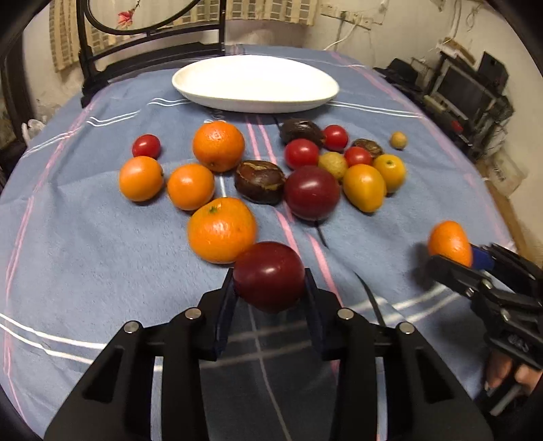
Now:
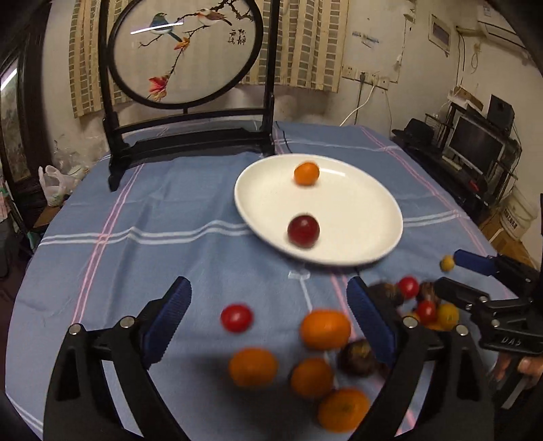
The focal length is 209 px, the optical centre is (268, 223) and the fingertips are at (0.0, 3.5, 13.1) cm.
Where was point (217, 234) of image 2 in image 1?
[154, 105]
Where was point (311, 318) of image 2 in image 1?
[201, 131]
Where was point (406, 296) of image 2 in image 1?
[330, 139]
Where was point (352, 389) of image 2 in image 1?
[231, 198]
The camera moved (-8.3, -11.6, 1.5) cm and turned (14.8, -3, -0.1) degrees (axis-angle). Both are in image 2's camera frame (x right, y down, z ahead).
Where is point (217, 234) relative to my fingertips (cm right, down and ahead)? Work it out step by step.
In image 1: (154, 105)
Lens distortion: too large to triangulate
Estimated depth ≈ 25.9 cm
Right of the camera ≈ -6.4 cm
Down from the camera ≈ 1.5 cm
Offset = (right, down, depth) - fingertips = (-6.4, 1.5, 25.9) - (0.0, 3.5, 13.1) = (-6.4, -2.0, 12.8) cm
Between the fingers? no
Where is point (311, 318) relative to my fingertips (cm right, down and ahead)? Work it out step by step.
In image 1: (201, 131)
Lens distortion: too large to triangulate
Estimated depth ≈ 16.0 cm
Right of the camera ≈ 3.6 cm
Down from the camera ≈ 8.0 cm
Offset = (right, down, depth) - fingertips = (3.6, 8.0, 16.0) - (0.0, 3.5, 13.1) = (3.6, 4.5, 2.9) cm
Between the fingers? no
